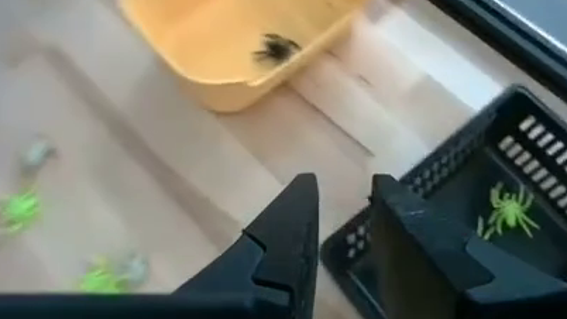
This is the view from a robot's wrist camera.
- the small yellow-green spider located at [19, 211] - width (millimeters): 25
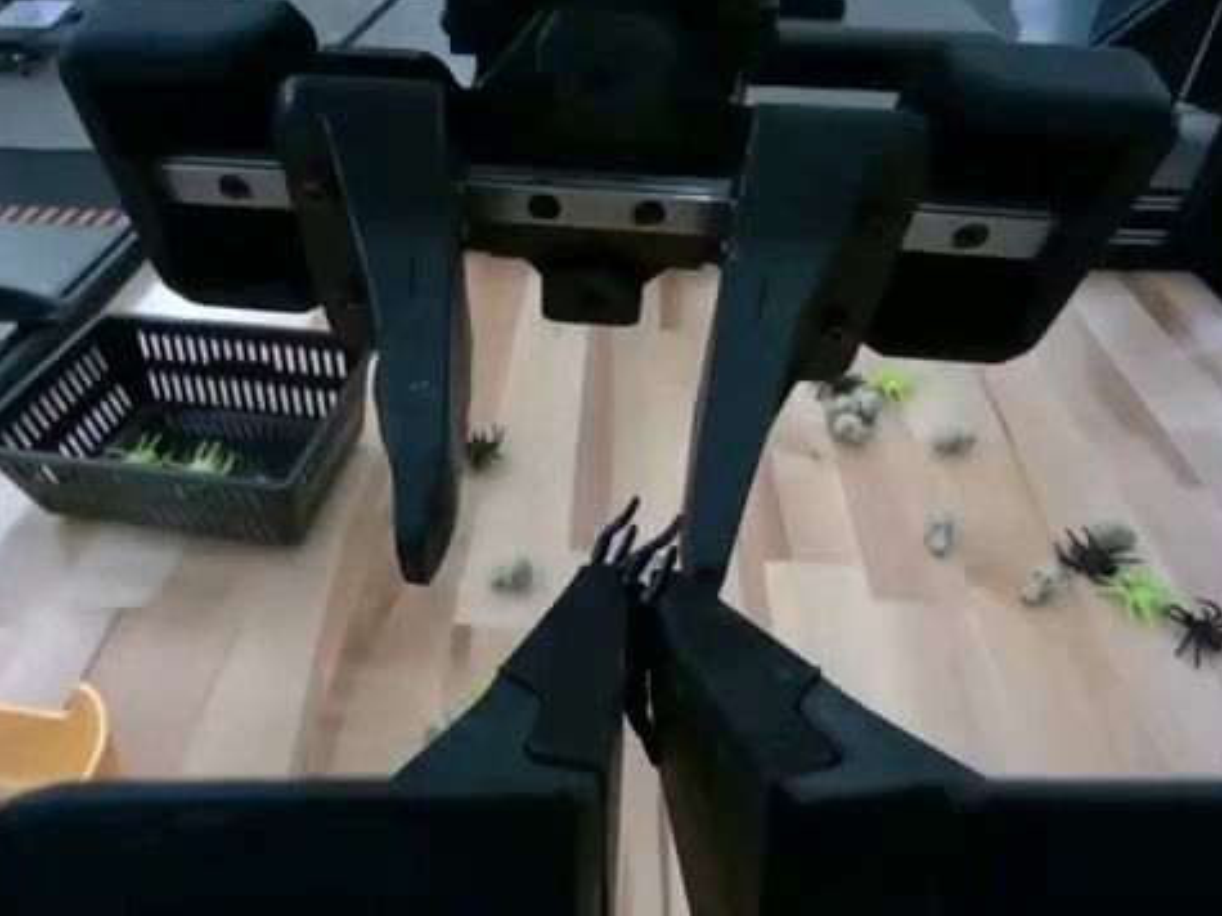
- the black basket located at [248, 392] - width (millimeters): 158
